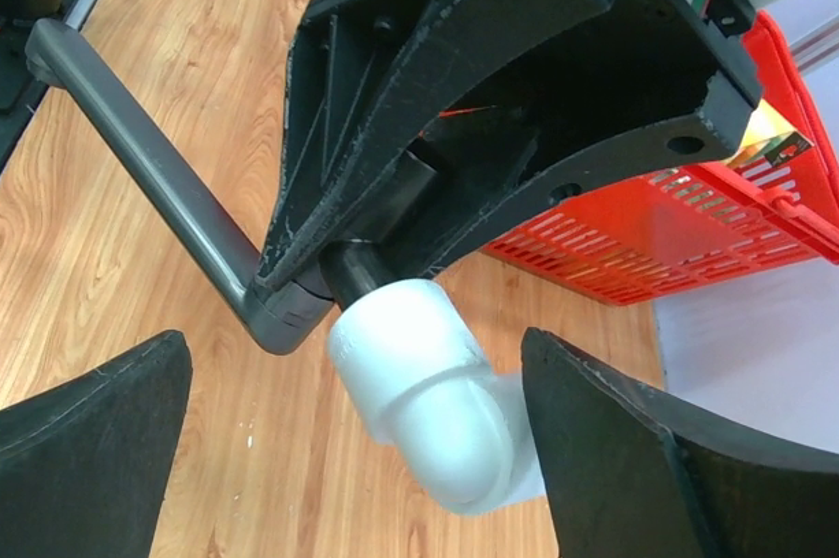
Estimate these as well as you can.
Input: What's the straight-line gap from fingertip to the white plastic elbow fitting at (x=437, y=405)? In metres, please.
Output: 0.030 m
